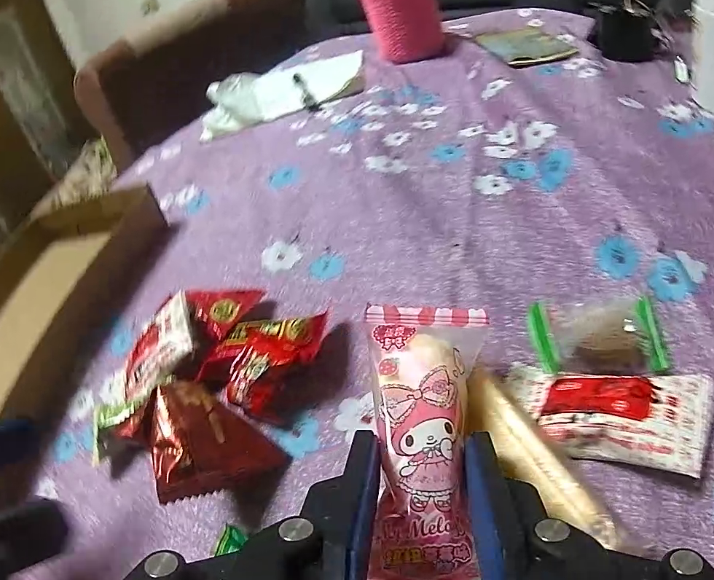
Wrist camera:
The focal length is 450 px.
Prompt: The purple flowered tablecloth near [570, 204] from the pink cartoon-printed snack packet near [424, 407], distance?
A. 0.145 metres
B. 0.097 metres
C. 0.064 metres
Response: A.

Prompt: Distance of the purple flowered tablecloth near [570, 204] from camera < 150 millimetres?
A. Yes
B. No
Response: B.

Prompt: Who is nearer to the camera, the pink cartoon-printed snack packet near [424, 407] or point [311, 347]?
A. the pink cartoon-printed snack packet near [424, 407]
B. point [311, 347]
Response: A.

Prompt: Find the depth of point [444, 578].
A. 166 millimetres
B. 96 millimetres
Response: B.

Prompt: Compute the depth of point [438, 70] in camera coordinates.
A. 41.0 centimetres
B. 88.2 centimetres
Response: A.

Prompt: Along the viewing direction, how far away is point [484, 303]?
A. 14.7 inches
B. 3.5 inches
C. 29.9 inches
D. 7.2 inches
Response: D.

